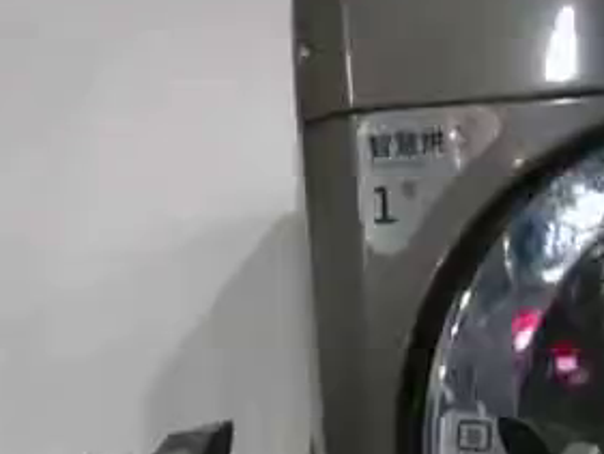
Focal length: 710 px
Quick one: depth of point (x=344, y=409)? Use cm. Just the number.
60.0
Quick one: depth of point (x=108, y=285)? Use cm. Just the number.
141.2
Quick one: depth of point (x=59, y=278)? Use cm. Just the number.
141.8
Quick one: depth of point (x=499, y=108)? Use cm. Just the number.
61.1
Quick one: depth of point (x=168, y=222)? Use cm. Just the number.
144.0
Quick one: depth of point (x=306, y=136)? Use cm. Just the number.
64.3
